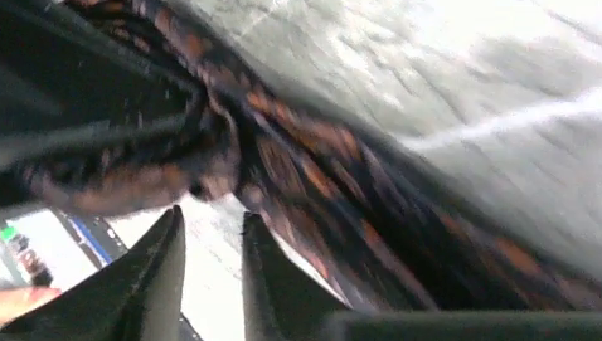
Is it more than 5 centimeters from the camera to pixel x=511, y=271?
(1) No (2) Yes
(2) Yes
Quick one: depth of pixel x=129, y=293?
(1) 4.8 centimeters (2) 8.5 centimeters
(2) 8.5 centimeters
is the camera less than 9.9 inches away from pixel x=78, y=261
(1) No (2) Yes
(1) No
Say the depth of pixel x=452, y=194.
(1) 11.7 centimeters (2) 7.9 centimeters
(1) 11.7 centimeters
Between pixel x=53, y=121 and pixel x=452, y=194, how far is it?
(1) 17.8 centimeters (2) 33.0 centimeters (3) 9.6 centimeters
(3) 9.6 centimeters
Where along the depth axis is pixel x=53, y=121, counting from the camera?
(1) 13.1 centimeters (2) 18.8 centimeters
(1) 13.1 centimeters
